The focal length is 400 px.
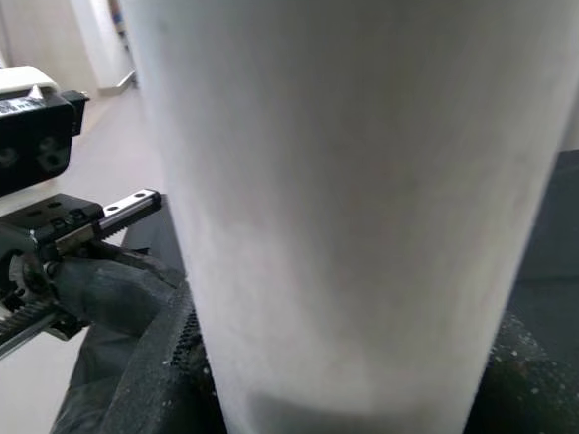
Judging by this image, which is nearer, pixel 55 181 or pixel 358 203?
pixel 358 203

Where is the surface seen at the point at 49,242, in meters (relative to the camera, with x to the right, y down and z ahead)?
(-0.096, 0.010, 0.159)

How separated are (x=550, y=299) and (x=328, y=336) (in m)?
0.310

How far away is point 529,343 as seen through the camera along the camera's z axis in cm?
6.4

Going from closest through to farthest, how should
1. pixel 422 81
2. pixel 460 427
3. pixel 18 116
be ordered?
pixel 422 81
pixel 460 427
pixel 18 116

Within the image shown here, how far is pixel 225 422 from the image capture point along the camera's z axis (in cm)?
6.5

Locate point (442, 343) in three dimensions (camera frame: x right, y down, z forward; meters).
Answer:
(0.021, 0.018, 0.057)

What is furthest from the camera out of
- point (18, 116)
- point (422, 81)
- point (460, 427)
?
point (18, 116)

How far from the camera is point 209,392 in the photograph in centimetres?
6.2

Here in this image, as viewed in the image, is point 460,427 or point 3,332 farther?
point 3,332

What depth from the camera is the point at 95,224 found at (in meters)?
0.182

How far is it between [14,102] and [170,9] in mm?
139

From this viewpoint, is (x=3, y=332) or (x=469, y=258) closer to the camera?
(x=469, y=258)

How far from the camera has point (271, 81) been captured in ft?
0.134

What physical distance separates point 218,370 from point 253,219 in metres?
0.026

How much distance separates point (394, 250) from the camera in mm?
49

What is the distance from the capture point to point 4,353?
0.524 feet

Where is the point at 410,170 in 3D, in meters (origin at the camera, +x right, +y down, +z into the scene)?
(0.013, -0.005, 0.044)

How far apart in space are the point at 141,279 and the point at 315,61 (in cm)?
12.8

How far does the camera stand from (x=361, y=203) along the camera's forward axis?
0.150ft

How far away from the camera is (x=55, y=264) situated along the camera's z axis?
0.162 meters
